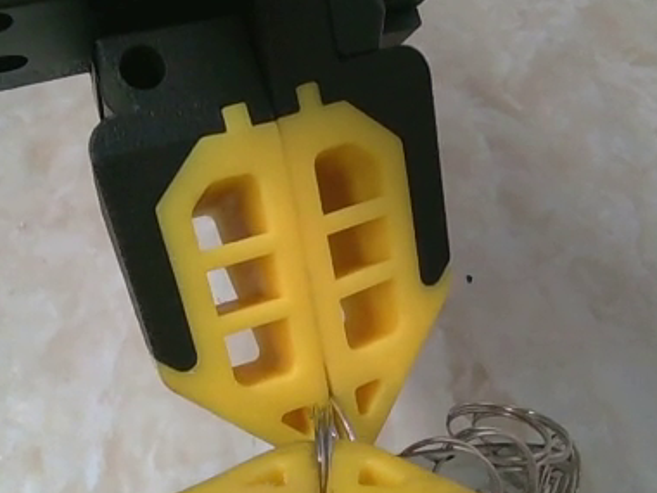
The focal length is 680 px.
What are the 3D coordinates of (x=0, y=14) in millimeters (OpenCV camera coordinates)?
(-42, -29, 84)

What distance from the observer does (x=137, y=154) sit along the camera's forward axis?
0.091 m

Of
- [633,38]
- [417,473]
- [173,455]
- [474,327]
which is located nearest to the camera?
[417,473]

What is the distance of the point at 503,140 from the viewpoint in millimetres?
384

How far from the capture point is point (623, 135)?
394 millimetres

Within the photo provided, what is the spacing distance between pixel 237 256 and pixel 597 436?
0.247 meters

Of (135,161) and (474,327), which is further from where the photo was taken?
(474,327)

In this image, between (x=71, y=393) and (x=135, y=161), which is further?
(x=71, y=393)

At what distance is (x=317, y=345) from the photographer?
4.23 inches

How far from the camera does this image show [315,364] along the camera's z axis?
4.25 inches

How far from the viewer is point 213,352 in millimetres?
103

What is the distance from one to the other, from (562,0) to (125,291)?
0.348 m

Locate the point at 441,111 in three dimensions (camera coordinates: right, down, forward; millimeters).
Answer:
(65, -78, 393)

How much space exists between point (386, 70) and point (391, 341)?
44 millimetres

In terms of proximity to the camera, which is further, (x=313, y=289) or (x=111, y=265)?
(x=111, y=265)

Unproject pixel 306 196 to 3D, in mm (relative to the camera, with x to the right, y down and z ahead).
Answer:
(-3, -8, 102)

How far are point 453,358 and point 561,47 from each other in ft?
0.771

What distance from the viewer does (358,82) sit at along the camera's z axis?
0.101 meters

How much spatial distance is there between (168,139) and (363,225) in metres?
0.036

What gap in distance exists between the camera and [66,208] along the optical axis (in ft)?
1.098

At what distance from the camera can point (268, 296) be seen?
0.105 metres

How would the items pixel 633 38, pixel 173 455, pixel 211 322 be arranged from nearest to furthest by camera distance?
pixel 211 322, pixel 173 455, pixel 633 38

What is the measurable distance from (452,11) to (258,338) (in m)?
0.382
